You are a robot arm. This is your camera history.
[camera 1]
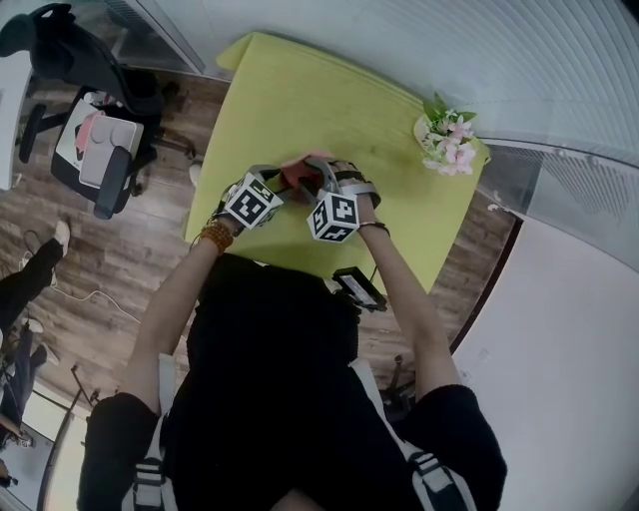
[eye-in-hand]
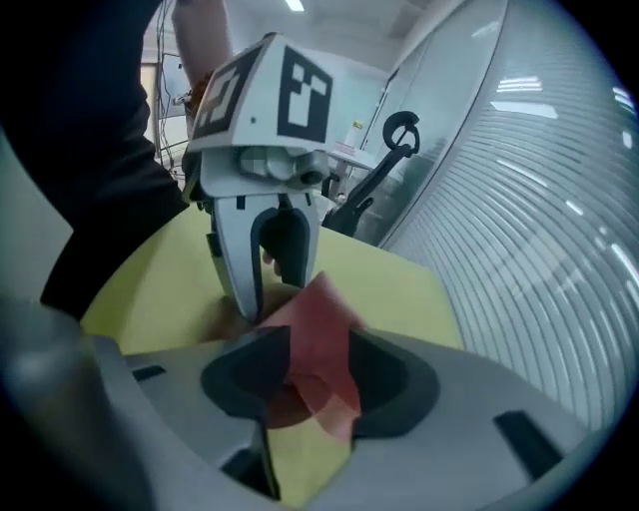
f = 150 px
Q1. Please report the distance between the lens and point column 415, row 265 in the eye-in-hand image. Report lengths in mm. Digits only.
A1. 341

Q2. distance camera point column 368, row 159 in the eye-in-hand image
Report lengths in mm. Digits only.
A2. 1159

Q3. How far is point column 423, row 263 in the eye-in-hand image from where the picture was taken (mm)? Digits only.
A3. 443

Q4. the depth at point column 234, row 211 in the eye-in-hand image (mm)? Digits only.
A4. 99

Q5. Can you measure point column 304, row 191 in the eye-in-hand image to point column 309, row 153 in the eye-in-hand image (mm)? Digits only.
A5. 38

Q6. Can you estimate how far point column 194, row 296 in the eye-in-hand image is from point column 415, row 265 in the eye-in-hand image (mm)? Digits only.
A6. 440

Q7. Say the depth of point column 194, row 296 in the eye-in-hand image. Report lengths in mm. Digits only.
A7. 149

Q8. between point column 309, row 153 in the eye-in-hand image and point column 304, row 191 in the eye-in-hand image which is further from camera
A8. point column 304, row 191 in the eye-in-hand image

